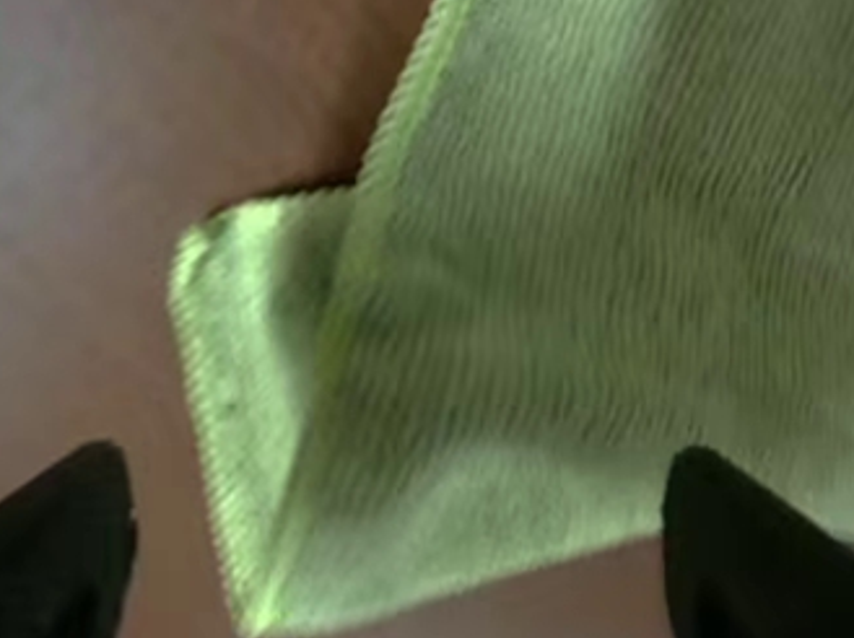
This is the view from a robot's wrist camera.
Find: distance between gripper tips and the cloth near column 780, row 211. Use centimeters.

Approximately 9.2 cm.

